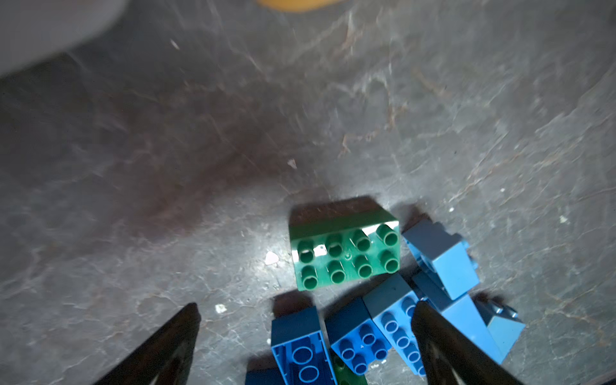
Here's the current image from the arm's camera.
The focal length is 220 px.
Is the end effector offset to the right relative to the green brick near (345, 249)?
no
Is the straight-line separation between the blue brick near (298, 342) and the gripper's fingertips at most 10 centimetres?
yes
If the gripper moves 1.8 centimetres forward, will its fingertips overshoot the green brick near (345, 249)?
no
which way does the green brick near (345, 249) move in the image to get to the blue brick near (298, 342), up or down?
down
